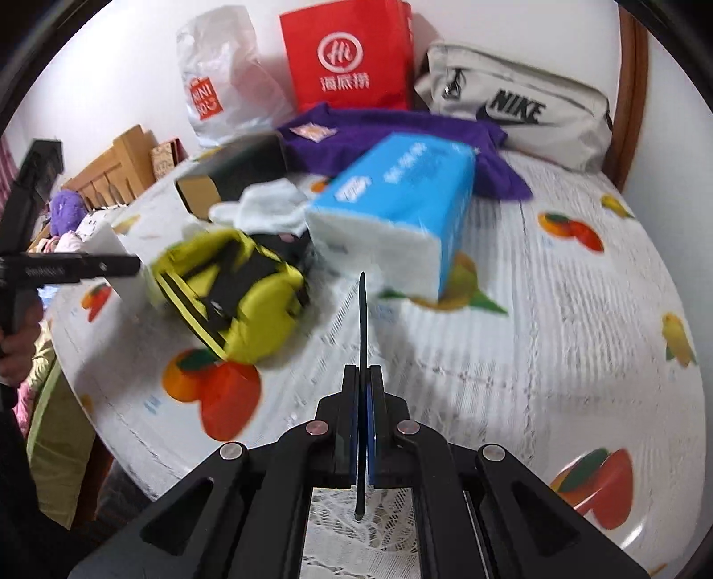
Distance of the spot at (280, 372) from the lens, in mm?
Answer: 153 mm
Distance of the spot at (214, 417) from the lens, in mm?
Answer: 135 mm
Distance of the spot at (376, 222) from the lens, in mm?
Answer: 147 mm
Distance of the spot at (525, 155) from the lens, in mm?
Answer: 339 mm
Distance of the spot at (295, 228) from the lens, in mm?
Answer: 216 mm
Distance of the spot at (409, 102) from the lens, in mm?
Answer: 409 mm
